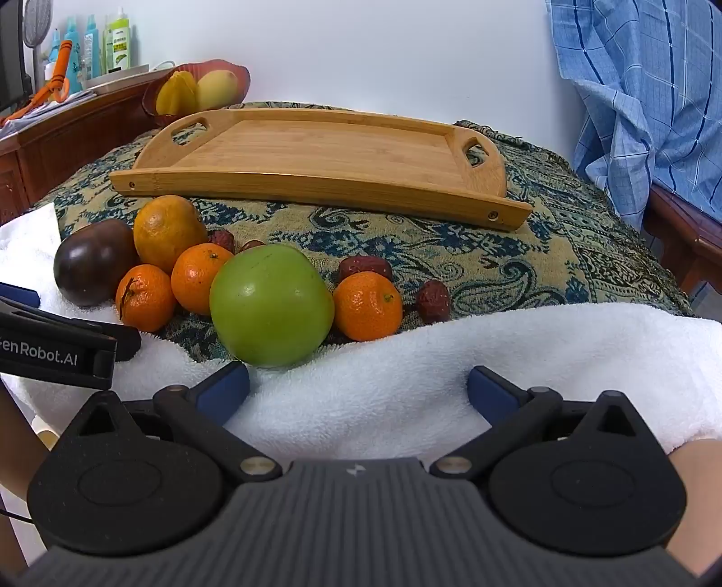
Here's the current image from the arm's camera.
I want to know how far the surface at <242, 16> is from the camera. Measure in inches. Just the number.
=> 22.8
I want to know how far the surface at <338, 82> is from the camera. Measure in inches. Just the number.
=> 26.7
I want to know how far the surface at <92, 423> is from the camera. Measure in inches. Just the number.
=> 2.4
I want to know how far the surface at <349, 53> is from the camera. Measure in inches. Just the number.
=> 24.8
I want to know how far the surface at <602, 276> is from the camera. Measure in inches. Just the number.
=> 9.0
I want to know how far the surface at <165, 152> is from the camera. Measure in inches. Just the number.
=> 11.8
